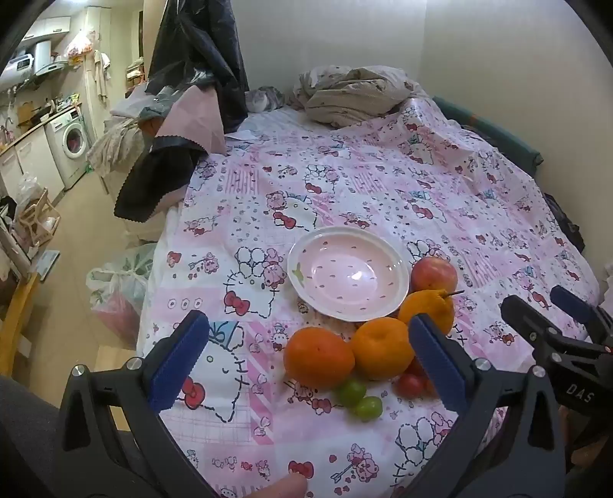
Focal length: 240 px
What's the spatial distance between the spot at pixel <331, 59> and the spot at pixel <235, 305>, in millimeters? Return JSON.
Answer:
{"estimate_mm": 1678}
Could you estimate how far the spot at pixel <159, 81> is from the camera, in millimeters? Return JSON.
Answer:
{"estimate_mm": 676}
Less than 600 mm between the lens and the spot at pixel <325, 101>? Return JSON.
Answer:
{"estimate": false}
does the spot at pixel <331, 59> sit closer to the lens than the spot at pixel <235, 305> does
Return JSON.
Answer:
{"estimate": false}
What's the 3D distance the spot at pixel <159, 81> to the spot at pixel <253, 216>, in millimeters? Return JSON.
Answer:
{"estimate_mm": 858}
Find the difference in distance from the camera, the spot at pixel <297, 54> versus the spot at pixel <253, 216>. (in millimeters) Return JSON.
Answer:
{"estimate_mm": 722}
